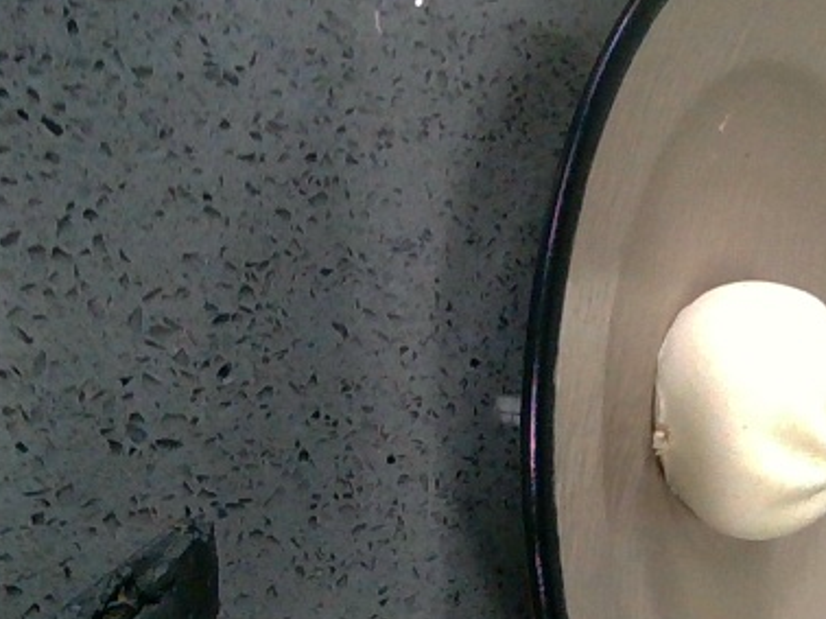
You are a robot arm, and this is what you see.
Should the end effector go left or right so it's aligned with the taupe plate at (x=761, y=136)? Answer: right
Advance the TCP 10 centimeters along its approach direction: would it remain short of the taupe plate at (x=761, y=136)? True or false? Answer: True.
